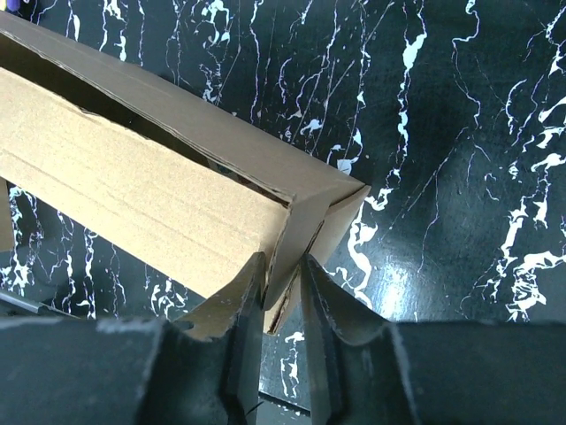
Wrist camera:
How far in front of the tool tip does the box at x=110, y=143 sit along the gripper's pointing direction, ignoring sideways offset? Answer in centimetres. Looks like 5.3 cm.
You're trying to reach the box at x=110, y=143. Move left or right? Pretty sure it's left.
